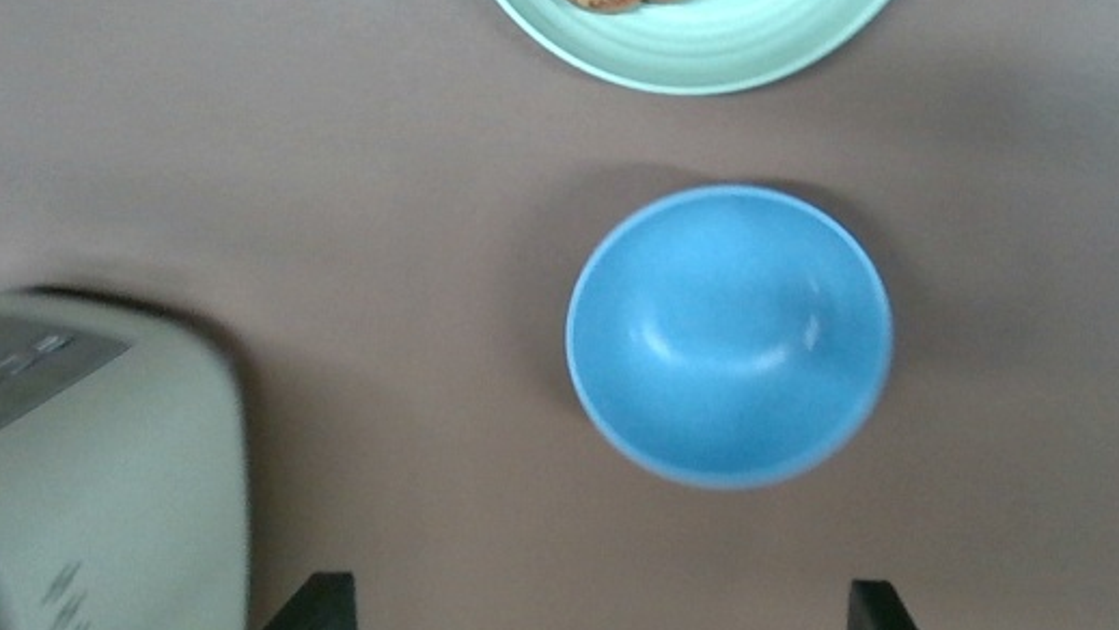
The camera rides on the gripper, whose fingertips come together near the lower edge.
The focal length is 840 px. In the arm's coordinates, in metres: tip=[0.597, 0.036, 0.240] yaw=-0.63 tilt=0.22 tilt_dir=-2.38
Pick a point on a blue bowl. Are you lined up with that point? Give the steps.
Blue bowl: at (727, 316)
Where the gripper would land: (651, 292)
Offset right in the picture: about 0.034 m
Offset up in the picture: about -0.015 m
Picture right, in the arm's axes = (cos(yaw), sin(yaw)) = (cos(-0.63), sin(-0.63)) = (0.808, -0.589)
Picture up, in the arm's axes = (-sin(yaw), cos(yaw)) = (0.589, 0.808)
Move = offset right * picture right + offset up * picture up = 0.034 * (0.808, -0.589) + (-0.015) * (0.589, 0.808) = (0.019, -0.032) m
New position = tip + move = (0.597, 0.036) + (0.019, -0.032) = (0.616, 0.004) m
Length of the move = sqrt(0.019^2 + (-0.032)^2) = 0.037 m
Lined up (within 0.02 m)? 0.037 >= 0.02, so no
